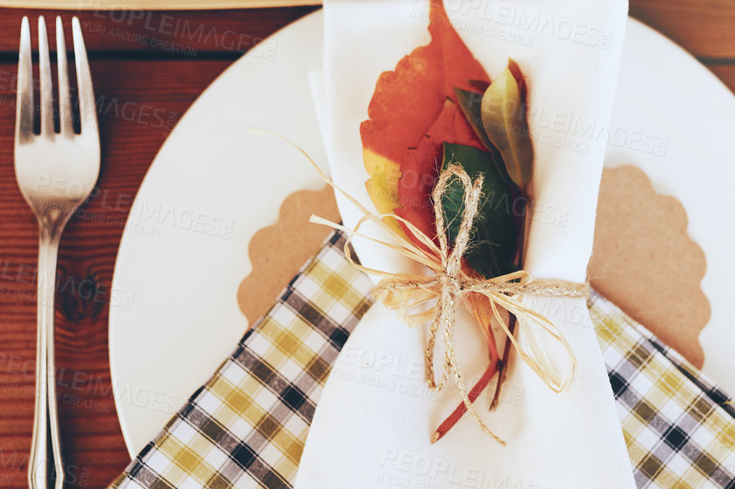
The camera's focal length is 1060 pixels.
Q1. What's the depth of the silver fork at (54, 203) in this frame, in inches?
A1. 15.8 inches

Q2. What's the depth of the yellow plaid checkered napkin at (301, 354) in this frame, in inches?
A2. 14.5 inches

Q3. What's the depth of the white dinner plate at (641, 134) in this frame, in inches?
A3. 15.4 inches

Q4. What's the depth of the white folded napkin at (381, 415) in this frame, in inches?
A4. 13.0 inches

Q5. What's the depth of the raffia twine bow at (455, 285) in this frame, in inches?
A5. 12.5 inches

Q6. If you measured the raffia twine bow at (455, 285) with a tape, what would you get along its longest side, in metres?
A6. 0.125 metres

